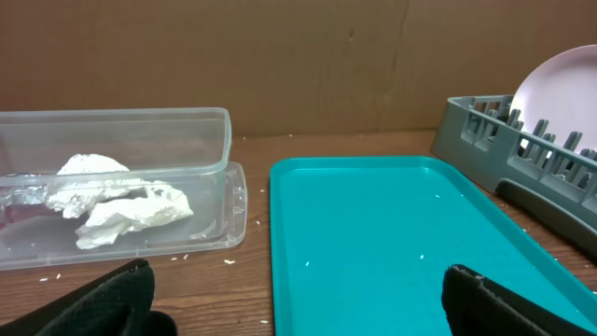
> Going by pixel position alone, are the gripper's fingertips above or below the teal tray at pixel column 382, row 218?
Below.
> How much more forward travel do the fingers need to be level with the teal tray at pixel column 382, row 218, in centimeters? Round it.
26 cm.
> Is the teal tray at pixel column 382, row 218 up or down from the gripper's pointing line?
Down.
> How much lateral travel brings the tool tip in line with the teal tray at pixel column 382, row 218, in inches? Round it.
Right 4 in.
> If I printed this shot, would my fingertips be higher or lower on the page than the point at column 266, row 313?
Higher.
